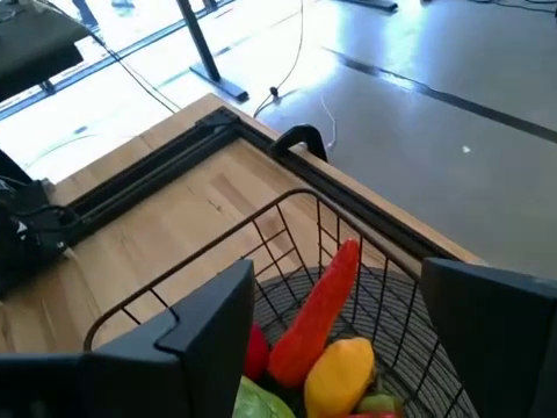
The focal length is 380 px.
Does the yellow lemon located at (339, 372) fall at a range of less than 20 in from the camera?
Yep
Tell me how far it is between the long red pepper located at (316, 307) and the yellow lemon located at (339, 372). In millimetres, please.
55 mm
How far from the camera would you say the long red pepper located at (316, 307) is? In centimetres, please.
31.7 cm
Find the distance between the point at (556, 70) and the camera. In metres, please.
1.959 m
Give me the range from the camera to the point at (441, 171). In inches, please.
66.3 in
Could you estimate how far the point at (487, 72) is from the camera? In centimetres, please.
208.7 cm
